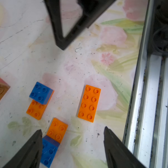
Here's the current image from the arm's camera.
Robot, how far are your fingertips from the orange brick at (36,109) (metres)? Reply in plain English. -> The orange brick at (36,109) is located 0.126 meters from the end effector's fingertips.
